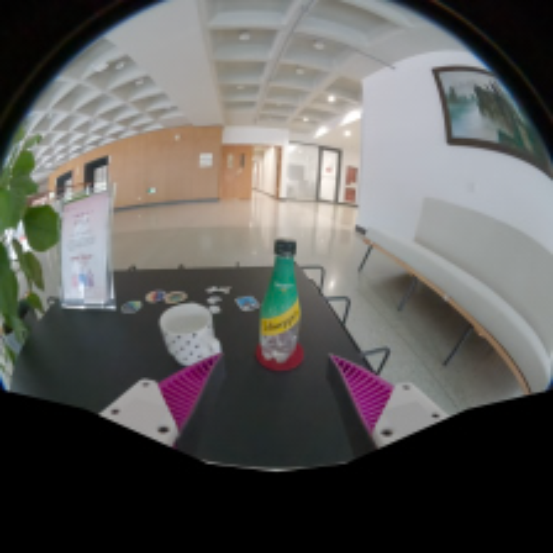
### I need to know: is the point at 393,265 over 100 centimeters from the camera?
yes

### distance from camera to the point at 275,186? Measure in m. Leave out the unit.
7.167

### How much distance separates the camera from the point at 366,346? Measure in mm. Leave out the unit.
923

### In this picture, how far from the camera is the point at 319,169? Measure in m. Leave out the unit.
7.068

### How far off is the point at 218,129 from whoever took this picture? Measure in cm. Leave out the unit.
585.9

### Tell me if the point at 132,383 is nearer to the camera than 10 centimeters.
no

